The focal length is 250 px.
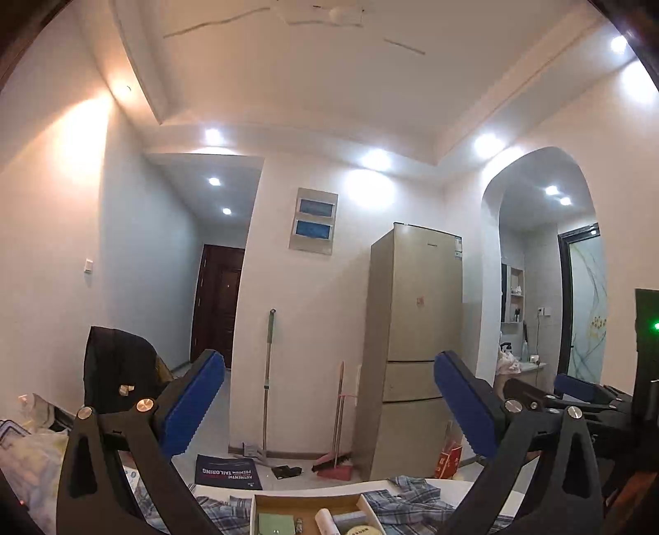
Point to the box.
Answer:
(264, 504)

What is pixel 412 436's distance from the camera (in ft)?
4.301

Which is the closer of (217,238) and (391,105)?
(391,105)

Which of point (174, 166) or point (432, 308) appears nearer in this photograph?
point (432, 308)

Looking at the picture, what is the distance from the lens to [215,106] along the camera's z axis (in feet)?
5.030

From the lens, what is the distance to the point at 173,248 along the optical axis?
2.951 meters

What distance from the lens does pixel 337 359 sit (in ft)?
5.830

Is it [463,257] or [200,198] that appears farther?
[200,198]

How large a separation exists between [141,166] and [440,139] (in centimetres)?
274.3

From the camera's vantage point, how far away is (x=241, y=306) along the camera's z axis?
1.714 m

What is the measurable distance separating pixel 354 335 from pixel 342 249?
0.652 metres

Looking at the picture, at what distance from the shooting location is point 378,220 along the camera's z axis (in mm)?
2013

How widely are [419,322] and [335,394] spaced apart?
83.0 centimetres

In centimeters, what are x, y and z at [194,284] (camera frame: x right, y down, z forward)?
(-235.3, 11.0, 397.4)

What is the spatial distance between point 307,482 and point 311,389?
707 mm

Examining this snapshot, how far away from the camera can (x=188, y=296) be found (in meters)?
3.764

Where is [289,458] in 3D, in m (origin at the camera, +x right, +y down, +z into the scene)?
(-0.303, 1.387, 1.571)

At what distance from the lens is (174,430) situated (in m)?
0.061
